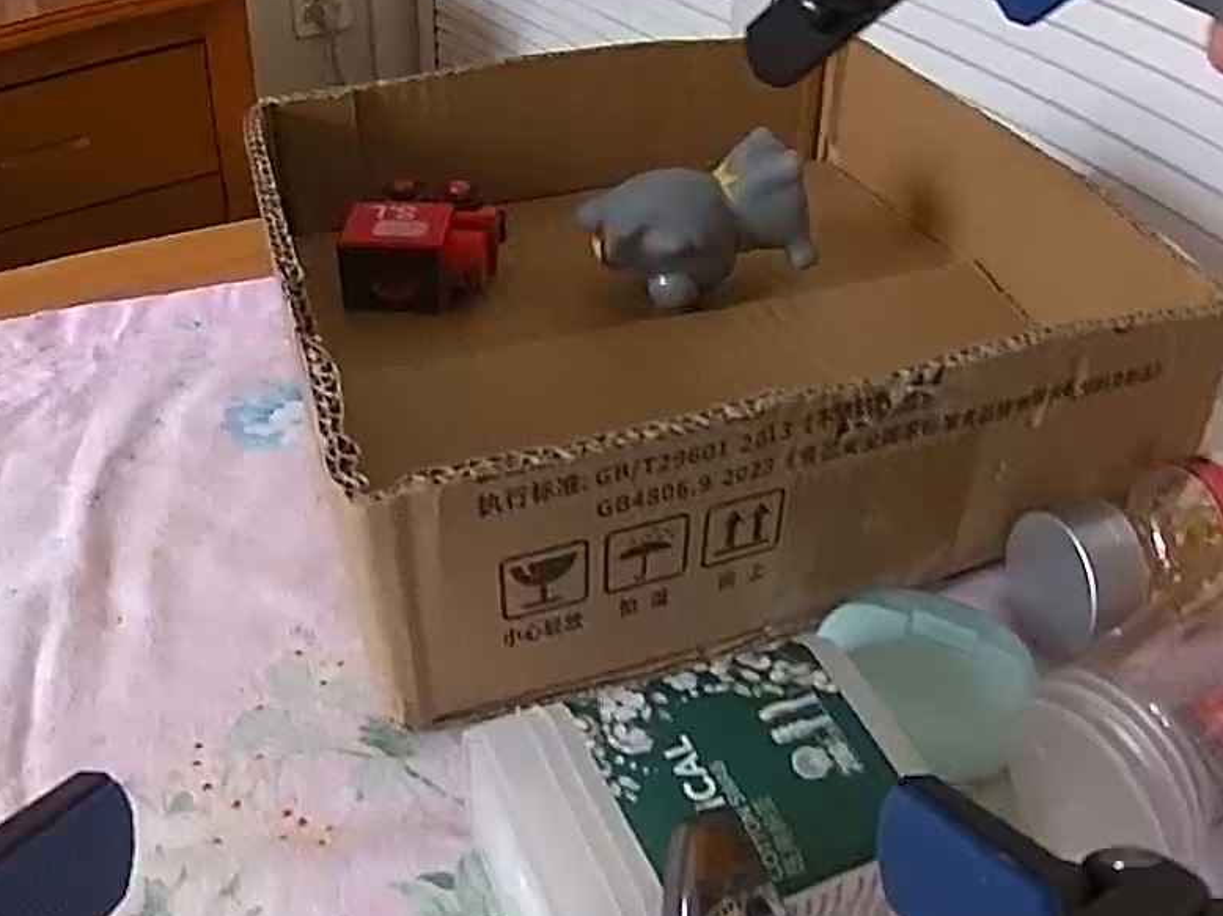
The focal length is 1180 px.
Which side edge of the image does the silver lid manage to be nearer to than the red toy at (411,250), right or left?

right

Which direction, right or left in the image, do you nudge the red toy to move it nearer the silver lid?

right

